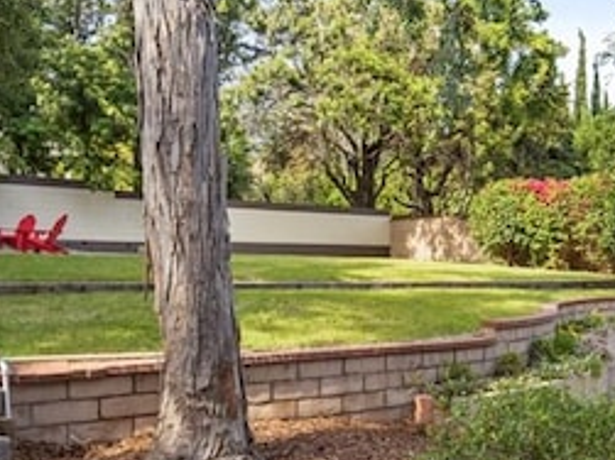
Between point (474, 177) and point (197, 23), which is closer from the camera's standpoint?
point (197, 23)

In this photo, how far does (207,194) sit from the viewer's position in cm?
306

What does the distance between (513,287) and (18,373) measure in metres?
7.51

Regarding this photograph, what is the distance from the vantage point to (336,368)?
4.31 m

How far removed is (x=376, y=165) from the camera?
19810 mm

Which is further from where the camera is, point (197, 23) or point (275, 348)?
point (275, 348)

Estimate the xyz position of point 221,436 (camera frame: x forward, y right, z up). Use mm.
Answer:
(3117, -341, -854)

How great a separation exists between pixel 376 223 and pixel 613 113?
840 centimetres

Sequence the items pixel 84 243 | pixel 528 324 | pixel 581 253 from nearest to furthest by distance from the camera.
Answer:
pixel 528 324 < pixel 581 253 < pixel 84 243

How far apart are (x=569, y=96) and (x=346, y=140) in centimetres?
590

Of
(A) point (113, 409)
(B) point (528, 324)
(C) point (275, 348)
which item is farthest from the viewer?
(B) point (528, 324)

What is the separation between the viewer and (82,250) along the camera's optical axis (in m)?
15.2

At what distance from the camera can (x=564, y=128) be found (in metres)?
18.1

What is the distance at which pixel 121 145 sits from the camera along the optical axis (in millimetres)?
16082

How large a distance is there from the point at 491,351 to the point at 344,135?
558 inches

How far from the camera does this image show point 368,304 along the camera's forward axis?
678 cm

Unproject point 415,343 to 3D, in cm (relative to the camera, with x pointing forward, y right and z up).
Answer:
(474, 72, -74)

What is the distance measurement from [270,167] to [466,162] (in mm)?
5289

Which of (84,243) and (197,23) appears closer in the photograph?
(197,23)

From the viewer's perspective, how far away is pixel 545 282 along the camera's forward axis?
10434mm

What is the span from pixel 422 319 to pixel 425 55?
39.3 ft

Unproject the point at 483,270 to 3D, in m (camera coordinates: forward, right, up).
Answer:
(12.32, 3.06, -0.68)

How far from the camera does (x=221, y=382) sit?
3124 millimetres
